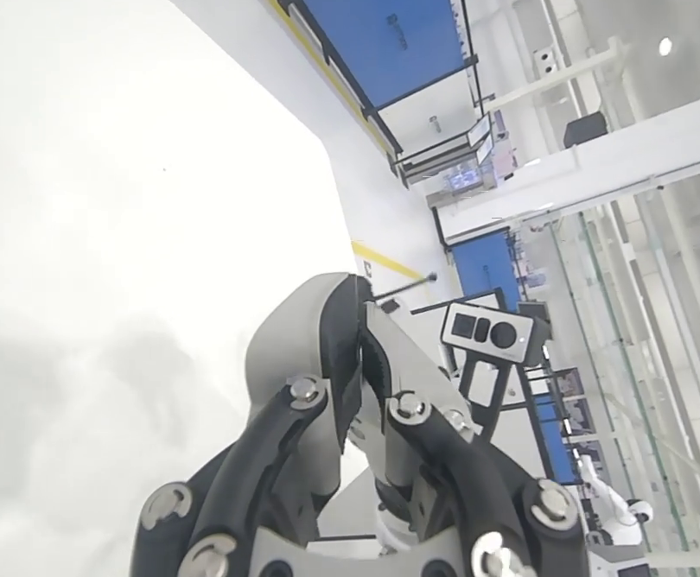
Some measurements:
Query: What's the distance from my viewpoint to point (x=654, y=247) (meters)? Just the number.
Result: 3.64
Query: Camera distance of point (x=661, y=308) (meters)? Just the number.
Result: 3.78
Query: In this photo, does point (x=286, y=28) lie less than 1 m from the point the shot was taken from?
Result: no
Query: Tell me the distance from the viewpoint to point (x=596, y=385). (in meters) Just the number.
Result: 4.16
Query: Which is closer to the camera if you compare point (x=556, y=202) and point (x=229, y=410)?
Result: point (x=229, y=410)
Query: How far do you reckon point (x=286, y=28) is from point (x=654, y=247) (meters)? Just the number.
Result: 3.63
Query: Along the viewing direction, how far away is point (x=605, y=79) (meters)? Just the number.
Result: 3.65
